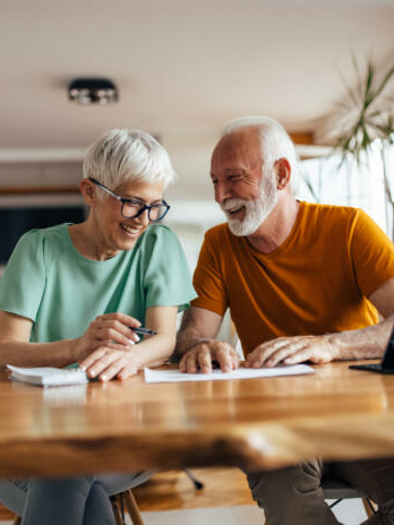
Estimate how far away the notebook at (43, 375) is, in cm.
115.3
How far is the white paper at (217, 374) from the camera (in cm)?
119.2
